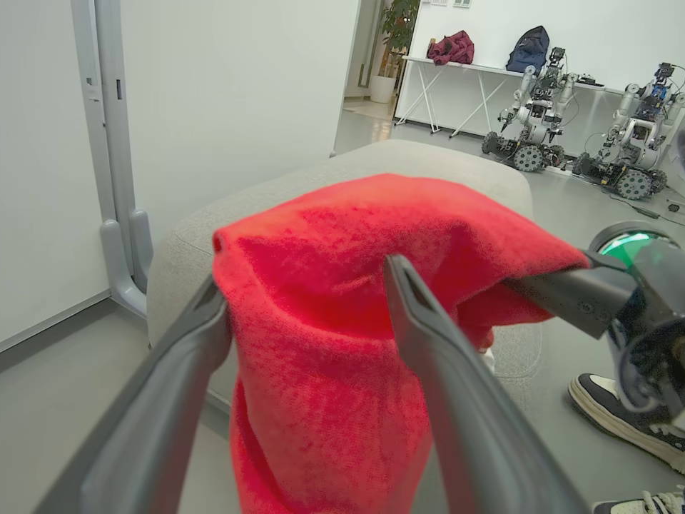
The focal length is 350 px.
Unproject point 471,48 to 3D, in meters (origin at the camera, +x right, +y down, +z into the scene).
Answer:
(1.234, -1.996, 3.408)

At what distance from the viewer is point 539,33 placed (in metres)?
3.115

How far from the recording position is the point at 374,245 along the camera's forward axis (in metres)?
0.115

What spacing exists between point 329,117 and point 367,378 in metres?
1.381

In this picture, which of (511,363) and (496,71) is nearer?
(511,363)

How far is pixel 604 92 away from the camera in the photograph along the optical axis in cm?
305.7

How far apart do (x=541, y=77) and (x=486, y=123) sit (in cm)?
76.6

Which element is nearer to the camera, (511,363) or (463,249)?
(463,249)

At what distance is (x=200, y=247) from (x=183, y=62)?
1.529 ft

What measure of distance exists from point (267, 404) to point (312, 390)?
1.4 centimetres

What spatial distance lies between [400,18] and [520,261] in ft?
16.779

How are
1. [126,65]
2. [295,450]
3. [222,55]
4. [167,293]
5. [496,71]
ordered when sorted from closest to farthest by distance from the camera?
1. [295,450]
2. [167,293]
3. [126,65]
4. [222,55]
5. [496,71]

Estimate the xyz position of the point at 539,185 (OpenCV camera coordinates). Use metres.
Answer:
(1.397, -0.512, 2.619)

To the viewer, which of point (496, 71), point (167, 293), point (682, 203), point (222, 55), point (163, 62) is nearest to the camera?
point (167, 293)

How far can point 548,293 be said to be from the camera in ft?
0.494

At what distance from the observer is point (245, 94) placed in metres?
0.887

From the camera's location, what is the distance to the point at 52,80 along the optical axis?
18.79 inches

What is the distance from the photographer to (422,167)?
913mm

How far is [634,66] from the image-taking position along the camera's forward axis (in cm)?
293.0

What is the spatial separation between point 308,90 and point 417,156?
1.442 feet

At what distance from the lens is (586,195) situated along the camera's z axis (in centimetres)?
255.9

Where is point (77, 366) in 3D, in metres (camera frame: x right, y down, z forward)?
(-0.504, 0.211, 0.617)

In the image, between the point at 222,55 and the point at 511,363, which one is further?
the point at 222,55
